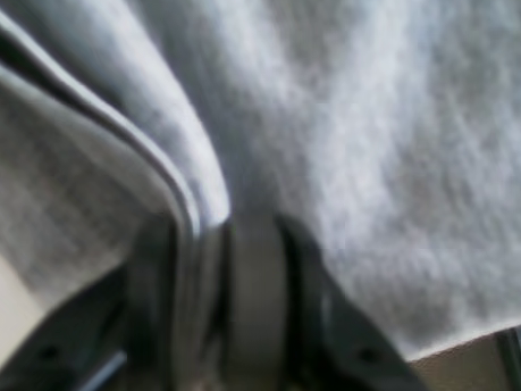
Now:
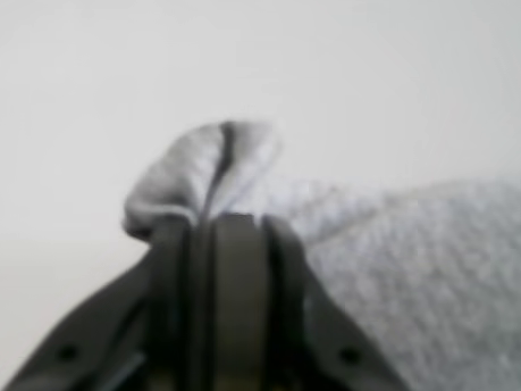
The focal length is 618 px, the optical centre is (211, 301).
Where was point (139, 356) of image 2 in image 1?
on the gripper
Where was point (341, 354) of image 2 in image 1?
on the gripper
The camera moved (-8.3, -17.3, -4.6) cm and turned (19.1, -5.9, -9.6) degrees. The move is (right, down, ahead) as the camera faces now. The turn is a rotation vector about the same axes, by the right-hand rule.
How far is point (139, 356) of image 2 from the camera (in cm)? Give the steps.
Same point in image 1: it moves with the camera, so can't triangulate
Depth by eye ≈ 8.8 cm
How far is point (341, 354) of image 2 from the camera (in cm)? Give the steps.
Same point in image 1: it moves with the camera, so can't triangulate
Depth by eye ≈ 8.6 cm
